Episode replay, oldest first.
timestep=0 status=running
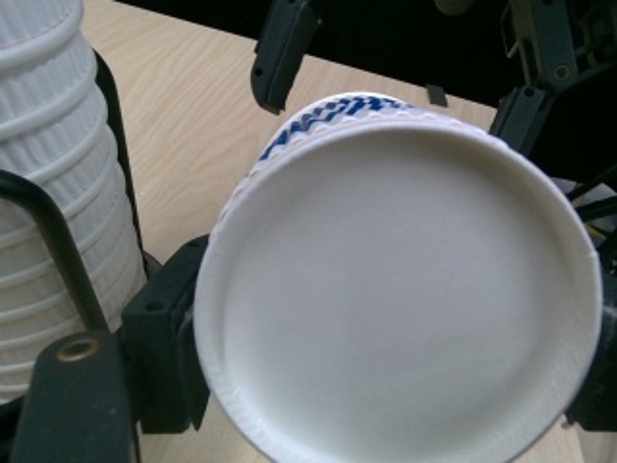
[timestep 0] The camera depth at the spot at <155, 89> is 0.38 m.
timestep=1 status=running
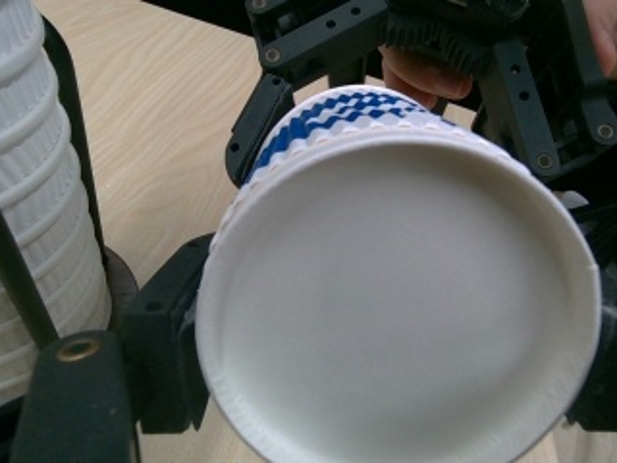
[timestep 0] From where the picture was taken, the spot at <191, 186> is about 0.30 m away.
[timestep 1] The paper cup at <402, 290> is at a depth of 0.07 m.
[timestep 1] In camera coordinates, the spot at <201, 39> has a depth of 0.44 m.
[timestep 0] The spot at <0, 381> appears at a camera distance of 0.15 m.
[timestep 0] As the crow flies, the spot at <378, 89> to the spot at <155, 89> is 0.23 m.
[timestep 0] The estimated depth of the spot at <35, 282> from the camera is 0.13 m.
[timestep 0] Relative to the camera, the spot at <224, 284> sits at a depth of 0.07 m.
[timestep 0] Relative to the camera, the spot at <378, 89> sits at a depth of 0.45 m.
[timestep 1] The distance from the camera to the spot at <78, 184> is 0.14 m.
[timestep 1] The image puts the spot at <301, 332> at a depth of 0.07 m.
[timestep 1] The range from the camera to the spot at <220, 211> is 0.27 m.
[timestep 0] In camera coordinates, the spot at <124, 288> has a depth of 0.17 m.
